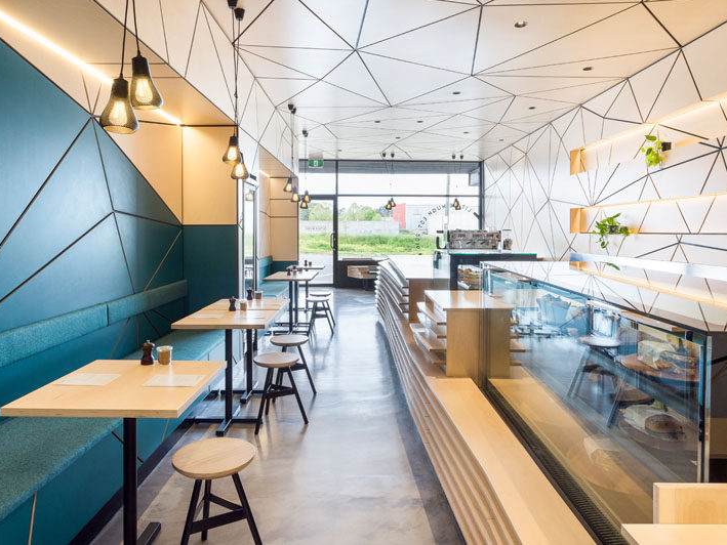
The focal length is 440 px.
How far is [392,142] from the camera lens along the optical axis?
393 inches

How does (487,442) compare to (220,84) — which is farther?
(220,84)

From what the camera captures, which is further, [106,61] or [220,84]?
[220,84]

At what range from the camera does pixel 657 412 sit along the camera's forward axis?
1247 millimetres

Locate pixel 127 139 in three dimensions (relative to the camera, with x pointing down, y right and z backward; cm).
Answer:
(-127, -226, -419)

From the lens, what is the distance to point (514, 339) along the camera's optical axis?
245 cm

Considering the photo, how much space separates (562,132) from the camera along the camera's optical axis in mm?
7665

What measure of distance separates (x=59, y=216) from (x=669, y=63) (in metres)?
6.29

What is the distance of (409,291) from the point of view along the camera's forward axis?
493 centimetres

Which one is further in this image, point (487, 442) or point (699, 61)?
point (699, 61)

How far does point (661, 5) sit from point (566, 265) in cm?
290

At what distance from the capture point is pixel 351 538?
233 cm

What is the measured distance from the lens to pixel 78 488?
2291 millimetres

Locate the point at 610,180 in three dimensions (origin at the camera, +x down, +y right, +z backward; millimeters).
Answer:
(-1281, 3447, -6202)

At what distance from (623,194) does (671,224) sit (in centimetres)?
98

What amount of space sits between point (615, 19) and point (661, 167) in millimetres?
1877

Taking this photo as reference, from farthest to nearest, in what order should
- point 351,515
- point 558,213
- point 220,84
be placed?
point 558,213 → point 220,84 → point 351,515

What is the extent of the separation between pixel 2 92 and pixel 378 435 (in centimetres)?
345

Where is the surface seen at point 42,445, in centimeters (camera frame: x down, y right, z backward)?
(88, -164, -223)

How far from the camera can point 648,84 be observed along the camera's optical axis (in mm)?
5404

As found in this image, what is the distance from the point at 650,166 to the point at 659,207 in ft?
1.67

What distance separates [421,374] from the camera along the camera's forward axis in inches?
123

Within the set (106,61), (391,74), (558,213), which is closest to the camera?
(106,61)
